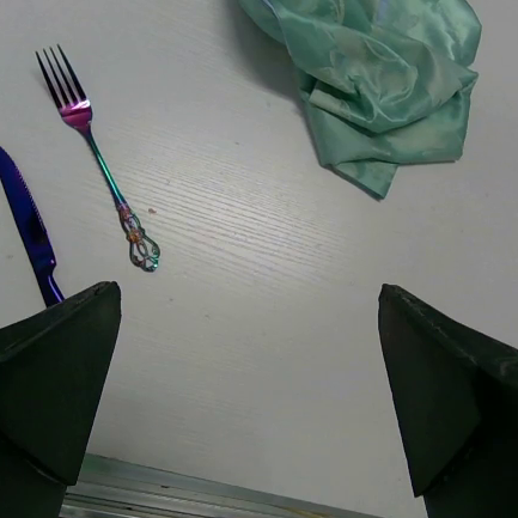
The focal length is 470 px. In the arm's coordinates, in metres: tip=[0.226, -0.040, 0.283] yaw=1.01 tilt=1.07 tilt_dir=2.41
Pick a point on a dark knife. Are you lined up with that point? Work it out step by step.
Dark knife: at (26, 215)
Going straight down, the gripper lands at: (166, 307)
Offset right in the picture ≈ -0.116 m
Offset up in the picture ≈ 0.074 m
Picture right, in the arm's axes = (cos(yaw), sin(yaw)) = (cos(1.01), sin(1.01)) = (0.532, 0.847)
Picture up, in the arm's axes = (-sin(yaw), cos(yaw)) = (-0.847, 0.532)
Move = offset right * picture right + offset up * picture up = -0.116 * (0.532, 0.847) + 0.074 * (-0.847, 0.532) = (-0.124, -0.059) m
New position = tip + move = (0.226, -0.040) + (-0.124, -0.059) = (0.102, -0.099) m
Distance to move = sqrt((-0.124)^2 + (-0.059)^2) = 0.137 m
Lined up (within 0.02 m)? 0.137 >= 0.02, so no
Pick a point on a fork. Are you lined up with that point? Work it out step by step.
Fork: at (74, 105)
Going straight down, the gripper lands at: (166, 307)
Offset right in the picture ≈ -0.084 m
Offset up in the picture ≈ 0.172 m
Picture right, in the arm's axes = (cos(yaw), sin(yaw)) = (cos(1.01), sin(1.01)) = (0.532, 0.847)
Picture up, in the arm's axes = (-sin(yaw), cos(yaw)) = (-0.847, 0.532)
Move = offset right * picture right + offset up * picture up = -0.084 * (0.532, 0.847) + 0.172 * (-0.847, 0.532) = (-0.190, 0.020) m
New position = tip + move = (0.226, -0.040) + (-0.190, 0.020) = (0.036, -0.020) m
Distance to move = sqrt((-0.190)^2 + 0.020^2) = 0.191 m
Lined up (within 0.02 m)? 0.191 >= 0.02, so no
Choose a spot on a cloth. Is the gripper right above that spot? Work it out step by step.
Cloth: at (377, 30)
Going straight down, the gripper lands at: (166, 307)
Offset right in the picture ≈ 0.193 m
Offset up in the picture ≈ 0.272 m
Picture right, in the arm's axes = (cos(yaw), sin(yaw)) = (cos(1.01), sin(1.01)) = (0.532, 0.847)
Picture up, in the arm's axes = (-sin(yaw), cos(yaw)) = (-0.847, 0.532)
Move = offset right * picture right + offset up * picture up = 0.193 * (0.532, 0.847) + 0.272 * (-0.847, 0.532) = (-0.128, 0.308) m
New position = tip + move = (0.226, -0.040) + (-0.128, 0.308) = (0.098, 0.268) m
Distance to move = sqrt((-0.128)^2 + 0.308^2) = 0.334 m
Lined up (within 0.02 m)? 0.334 >= 0.02, so no
